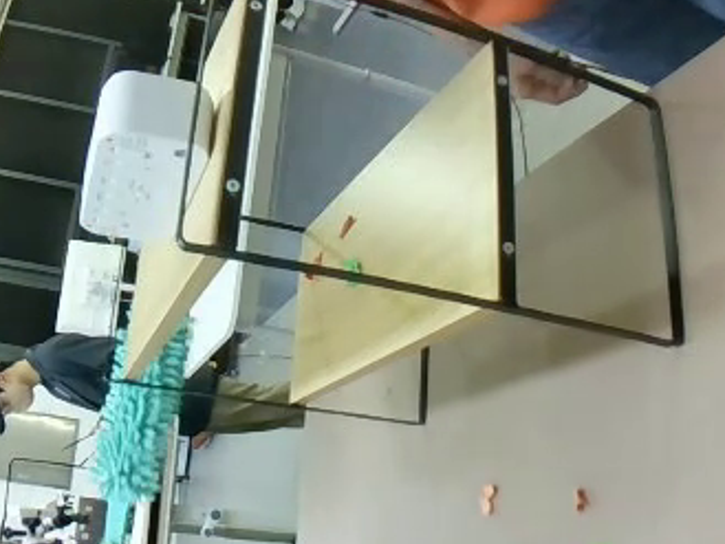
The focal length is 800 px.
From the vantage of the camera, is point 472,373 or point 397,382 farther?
point 397,382

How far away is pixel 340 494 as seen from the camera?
1066mm

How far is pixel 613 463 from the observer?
579mm

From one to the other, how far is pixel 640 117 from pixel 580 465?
11.52 inches

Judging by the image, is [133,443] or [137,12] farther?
[137,12]

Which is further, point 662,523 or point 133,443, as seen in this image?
point 133,443

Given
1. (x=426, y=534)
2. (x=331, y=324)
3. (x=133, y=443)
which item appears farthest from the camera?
(x=133, y=443)

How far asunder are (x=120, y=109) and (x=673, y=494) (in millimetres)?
447

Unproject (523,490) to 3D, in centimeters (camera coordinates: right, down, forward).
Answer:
(14.5, 19.3, 67.9)

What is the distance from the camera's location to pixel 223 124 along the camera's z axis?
1.461ft

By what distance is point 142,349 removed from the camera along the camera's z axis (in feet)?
2.07

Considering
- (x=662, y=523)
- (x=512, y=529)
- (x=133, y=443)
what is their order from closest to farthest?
(x=662, y=523) < (x=512, y=529) < (x=133, y=443)

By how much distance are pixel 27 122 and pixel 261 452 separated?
3669 millimetres

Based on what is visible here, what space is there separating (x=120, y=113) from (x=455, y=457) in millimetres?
513

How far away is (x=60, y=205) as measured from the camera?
225.53 inches

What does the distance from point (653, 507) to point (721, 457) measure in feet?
0.24

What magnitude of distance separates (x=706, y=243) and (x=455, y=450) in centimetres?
37.3

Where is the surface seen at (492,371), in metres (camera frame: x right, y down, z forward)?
(0.129, 0.097, 0.773)

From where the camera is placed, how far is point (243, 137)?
1.462 ft

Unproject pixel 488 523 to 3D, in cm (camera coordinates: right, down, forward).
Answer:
(12.1, 23.6, 71.8)

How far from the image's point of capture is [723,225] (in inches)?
20.57

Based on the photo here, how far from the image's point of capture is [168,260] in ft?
1.81

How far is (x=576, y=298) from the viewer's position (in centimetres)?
66.9
